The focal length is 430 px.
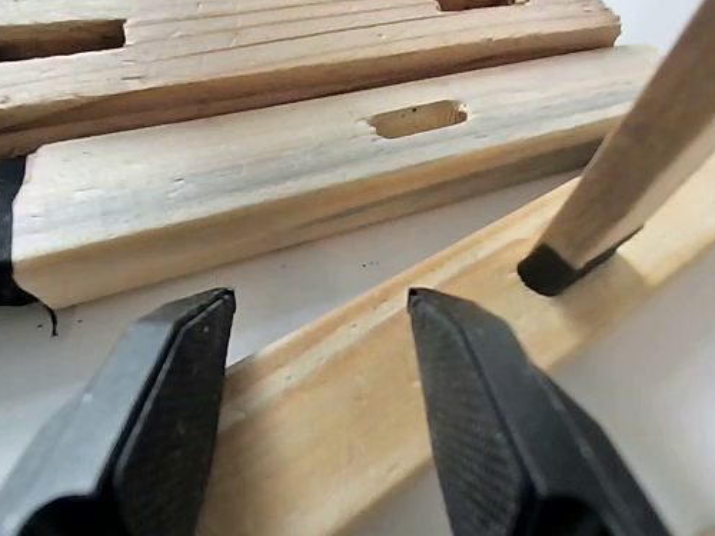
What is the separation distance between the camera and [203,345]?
0.078 m

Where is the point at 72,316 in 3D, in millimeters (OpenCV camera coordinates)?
(-75, 13, 112)

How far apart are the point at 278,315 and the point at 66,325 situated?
0.055 meters

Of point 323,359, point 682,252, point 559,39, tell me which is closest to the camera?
point 323,359

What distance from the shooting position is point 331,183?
11.6cm

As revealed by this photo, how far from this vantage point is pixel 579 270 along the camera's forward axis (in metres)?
0.114

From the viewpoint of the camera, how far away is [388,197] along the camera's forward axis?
0.434 ft

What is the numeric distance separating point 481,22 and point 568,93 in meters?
0.041

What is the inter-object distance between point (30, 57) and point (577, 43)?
188 millimetres

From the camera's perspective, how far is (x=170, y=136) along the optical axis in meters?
0.114

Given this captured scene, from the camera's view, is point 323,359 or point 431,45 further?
point 431,45

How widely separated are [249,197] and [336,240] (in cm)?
3.9

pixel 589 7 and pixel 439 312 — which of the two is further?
pixel 589 7

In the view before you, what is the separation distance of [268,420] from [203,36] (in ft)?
0.363

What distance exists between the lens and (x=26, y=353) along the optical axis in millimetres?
106

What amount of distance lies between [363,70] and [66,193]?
9.3 centimetres

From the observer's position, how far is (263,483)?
0.276 ft

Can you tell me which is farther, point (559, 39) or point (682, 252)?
point (559, 39)

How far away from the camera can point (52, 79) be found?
0.108 metres

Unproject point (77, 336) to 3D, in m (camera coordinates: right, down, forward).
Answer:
(-0.073, 0.018, 0.110)

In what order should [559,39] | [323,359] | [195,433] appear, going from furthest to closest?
[559,39]
[323,359]
[195,433]

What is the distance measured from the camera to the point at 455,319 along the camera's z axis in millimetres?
77

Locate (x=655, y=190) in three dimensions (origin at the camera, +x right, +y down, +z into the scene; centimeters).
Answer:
(5.8, -1.5, 8.7)
